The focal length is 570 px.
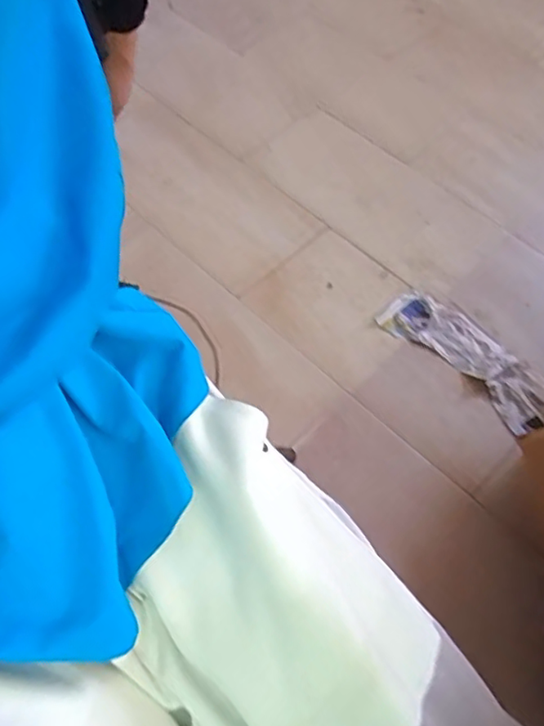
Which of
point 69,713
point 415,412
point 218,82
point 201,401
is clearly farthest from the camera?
point 218,82

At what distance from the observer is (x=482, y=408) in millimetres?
1155

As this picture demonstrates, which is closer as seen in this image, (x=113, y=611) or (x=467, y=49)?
(x=113, y=611)

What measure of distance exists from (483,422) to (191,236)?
733mm

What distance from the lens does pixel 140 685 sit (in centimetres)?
35.4

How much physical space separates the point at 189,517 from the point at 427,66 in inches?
66.31

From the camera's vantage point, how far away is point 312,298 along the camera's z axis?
4.080 ft

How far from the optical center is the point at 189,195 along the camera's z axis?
1.360 m

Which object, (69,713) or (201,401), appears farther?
(201,401)

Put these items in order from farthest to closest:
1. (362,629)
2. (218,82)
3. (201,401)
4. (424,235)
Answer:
(218,82), (424,235), (201,401), (362,629)

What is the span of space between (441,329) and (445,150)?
53.7 cm

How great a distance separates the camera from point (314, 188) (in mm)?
1406

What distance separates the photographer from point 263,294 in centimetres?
122.1

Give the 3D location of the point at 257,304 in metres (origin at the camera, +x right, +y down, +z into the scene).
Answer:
(-0.031, -0.121, 1.204)

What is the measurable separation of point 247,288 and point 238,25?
94.2cm

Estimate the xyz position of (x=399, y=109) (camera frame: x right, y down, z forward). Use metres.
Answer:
(0.343, -0.684, 1.593)

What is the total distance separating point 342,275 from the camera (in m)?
1.281

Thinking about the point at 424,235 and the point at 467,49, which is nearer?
the point at 424,235

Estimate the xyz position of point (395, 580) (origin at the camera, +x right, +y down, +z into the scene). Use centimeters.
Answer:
(8.7, 15.4, 40.7)

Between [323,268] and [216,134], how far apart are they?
493 mm

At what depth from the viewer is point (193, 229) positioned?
1.314 m

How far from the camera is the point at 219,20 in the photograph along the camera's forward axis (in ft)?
5.550

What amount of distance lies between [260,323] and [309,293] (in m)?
0.137
